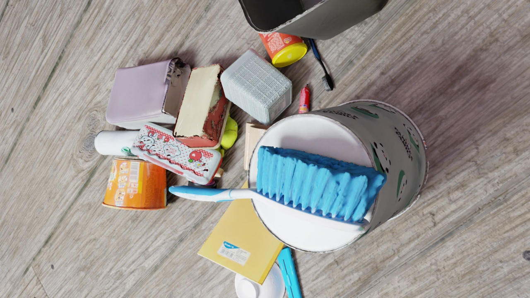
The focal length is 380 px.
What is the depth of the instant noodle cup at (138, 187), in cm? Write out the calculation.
Edges: (107, 183), (166, 183)
True size across the view ≈ 14.2 cm
Apparent size = 166 - 107 = 59 px
Depth = focal length * true size / apparent size = 380 * 14.2 / 59 = 91.5 cm
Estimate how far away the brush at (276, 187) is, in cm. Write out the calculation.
Edges: (169, 187), (364, 227)
True size across the view ≈ 25.7 cm
Apparent size = sqrt((364 - 169)^2 + (227 - 187)^2) = 199 px
Depth = focal length * true size / apparent size = 380 * 25.7 / 199 = 49.1 cm
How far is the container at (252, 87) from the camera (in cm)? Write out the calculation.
Edges: (229, 66), (284, 110)
True size across the view ≈ 13.6 cm
Apparent size = sqrt((284 - 229)^2 + (110 - 66)^2) = 70 px
Depth = focal length * true size / apparent size = 380 * 13.6 / 70 = 73.8 cm
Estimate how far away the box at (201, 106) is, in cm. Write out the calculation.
Edges: (215, 64), (194, 147)
True size across the view ≈ 17.8 cm
Apparent size = sqrt((215 - 194)^2 + (147 - 64)^2) = 86 px
Depth = focal length * true size / apparent size = 380 * 17.8 / 86 = 78.7 cm
